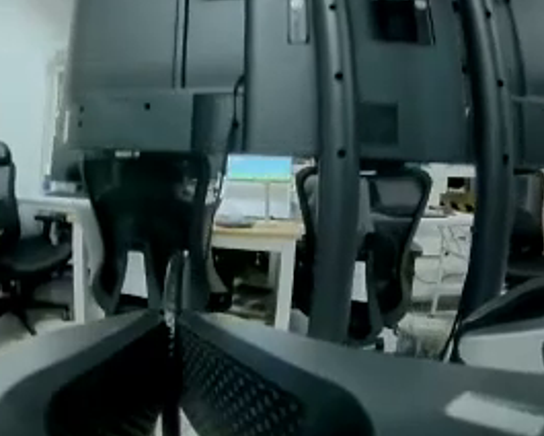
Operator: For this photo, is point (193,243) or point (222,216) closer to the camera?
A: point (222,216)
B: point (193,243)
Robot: B
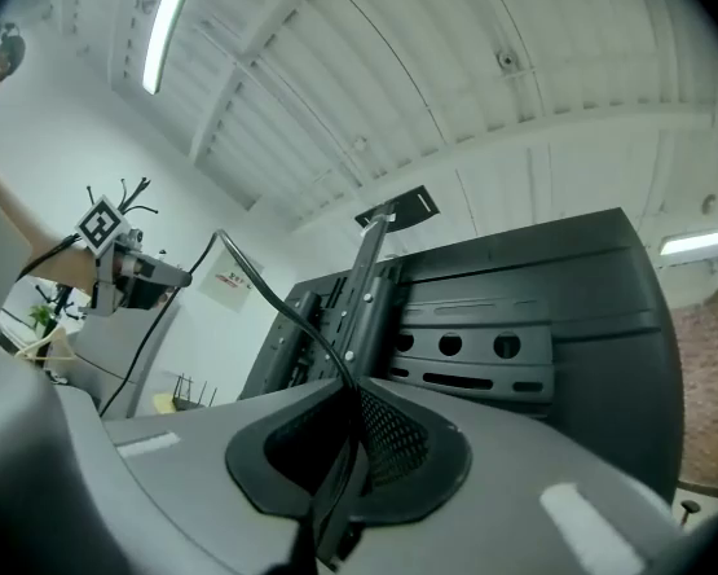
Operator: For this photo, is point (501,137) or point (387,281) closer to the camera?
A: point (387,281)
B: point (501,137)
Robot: A
